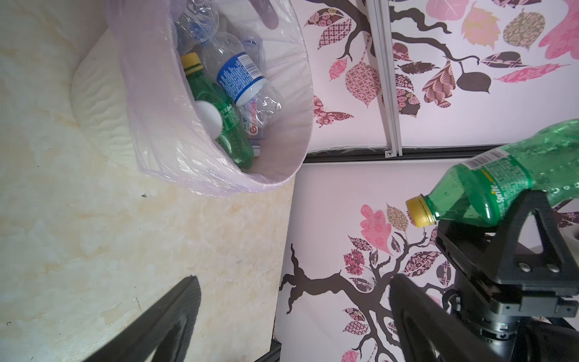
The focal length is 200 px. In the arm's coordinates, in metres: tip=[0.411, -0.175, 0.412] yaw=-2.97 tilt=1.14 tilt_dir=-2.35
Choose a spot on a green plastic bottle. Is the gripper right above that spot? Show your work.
Green plastic bottle: at (501, 185)
Spot straight below the gripper: (45, 225)
Error right in the picture ≈ 0.167 m
Error up in the picture ≈ 0.047 m
Picture right, in the arm's axes = (cos(yaw), sin(yaw)) = (cos(-2.97), sin(-2.97)) = (-0.985, -0.171)
Picture up, in the arm's axes = (-sin(yaw), cos(yaw)) = (0.171, -0.985)
Move = error right · picture right + error up · picture up = 0.167 · (-0.985, -0.171) + 0.047 · (0.171, -0.985) = (-0.156, -0.075) m
Goal = tip + move = (0.411, -0.175) + (-0.156, -0.075) = (0.255, -0.250) m
Distance to move = √((-0.156)² + (-0.075)²) = 0.173 m
Lined up (within 0.02 m)? 0.173 ≥ 0.02, so no
